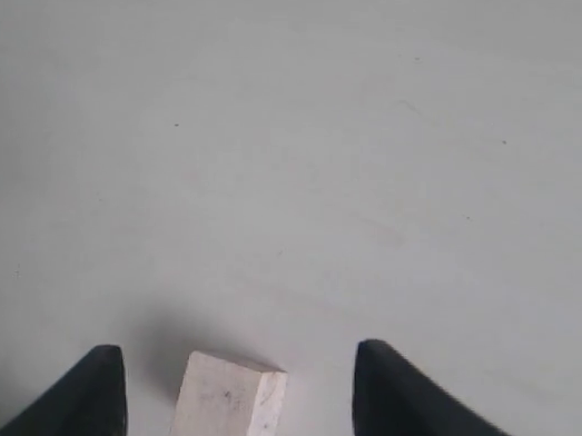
Question: Lining up with the large pale wood cube near <230, 399> — what's the left/right and up/down move for the gripper? Report lengths in m.
Answer: left by 0.001 m, down by 0.088 m

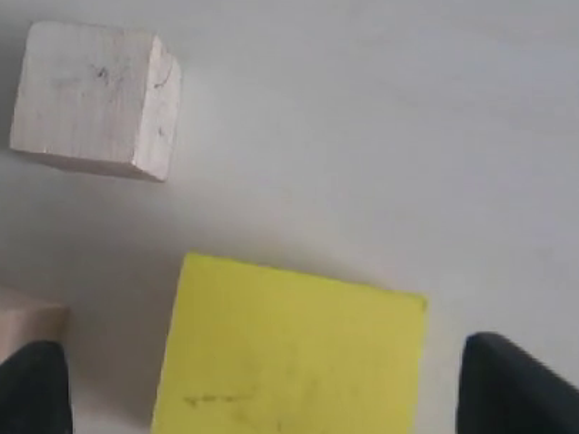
Question: Lining up with the yellow cube near <288, 396> — what's the left/right and up/down move for the gripper? Report lengths in m.
Answer: right by 0.007 m, down by 0.029 m

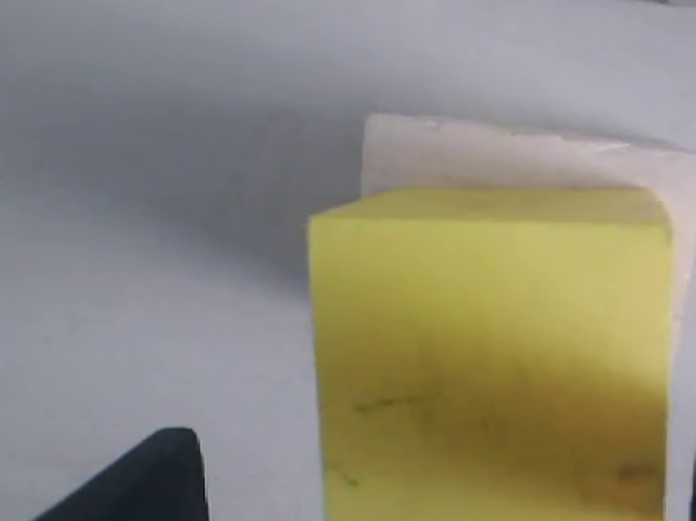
Question: Lining up with the yellow cube near <493, 326> — what's the left/right and up/down move for the gripper? Report lengths in m.
Answer: right by 0.007 m, up by 0.020 m

